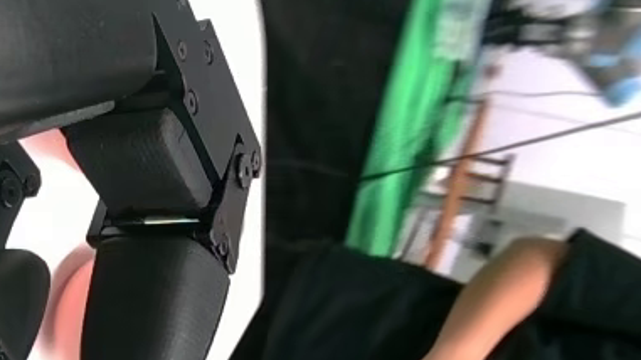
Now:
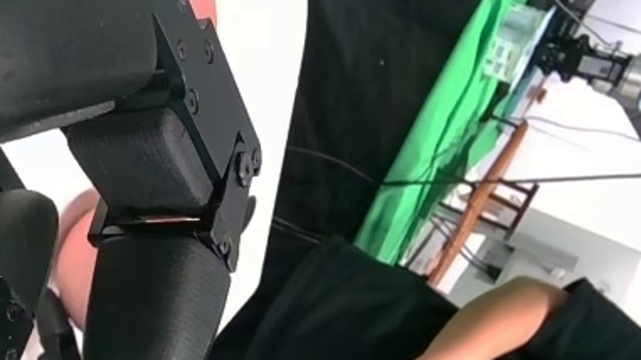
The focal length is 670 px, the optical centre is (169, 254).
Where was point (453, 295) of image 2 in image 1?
[453, 275]
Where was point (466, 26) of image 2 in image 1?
[409, 12]
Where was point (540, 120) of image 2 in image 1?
[500, 93]
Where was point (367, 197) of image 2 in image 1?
[348, 195]
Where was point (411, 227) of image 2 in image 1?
[397, 219]
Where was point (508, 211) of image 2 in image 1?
[488, 185]
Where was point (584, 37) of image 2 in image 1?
[526, 6]
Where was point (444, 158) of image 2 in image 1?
[416, 145]
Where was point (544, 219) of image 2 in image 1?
[524, 188]
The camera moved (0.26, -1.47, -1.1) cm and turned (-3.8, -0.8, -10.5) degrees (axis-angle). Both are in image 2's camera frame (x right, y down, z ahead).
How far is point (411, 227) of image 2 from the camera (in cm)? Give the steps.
In image 1: (397, 219)
Lens distortion: small
Without the rotation = (397, 219) rotated by (3.8, 0.8, 10.5) degrees = (415, 218)
Shift in y = 218 - 227 = -9 px, too small to triangulate
Depth by eye ≈ 121.8 cm
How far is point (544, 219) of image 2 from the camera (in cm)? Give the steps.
In image 1: (524, 188)
Lens distortion: small
Without the rotation = (524, 188) rotated by (3.8, 0.8, 10.5) degrees = (548, 210)
Shift in y = 210 - 219 = -9 px, too small to triangulate
Depth by eye ≈ 164.1 cm
